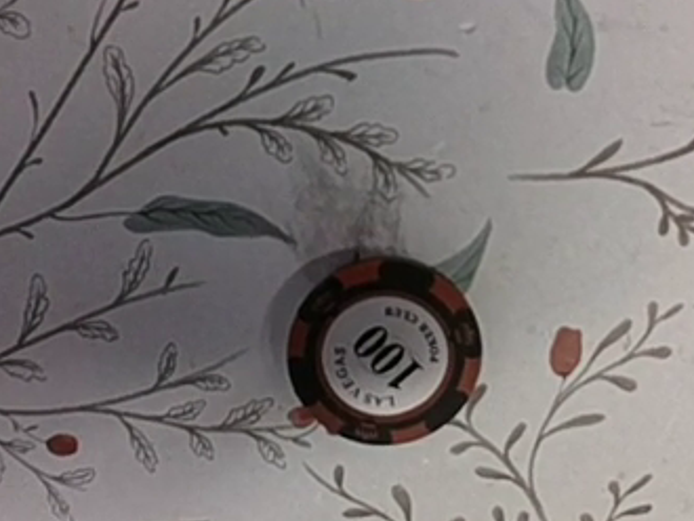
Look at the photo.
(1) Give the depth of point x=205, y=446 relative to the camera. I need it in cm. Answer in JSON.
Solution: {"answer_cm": 15.6}
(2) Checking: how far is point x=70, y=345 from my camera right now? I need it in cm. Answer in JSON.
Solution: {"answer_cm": 15.2}
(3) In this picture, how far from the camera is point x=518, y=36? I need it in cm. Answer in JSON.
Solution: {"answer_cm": 13.8}
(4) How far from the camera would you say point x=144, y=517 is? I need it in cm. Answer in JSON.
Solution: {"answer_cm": 16.0}
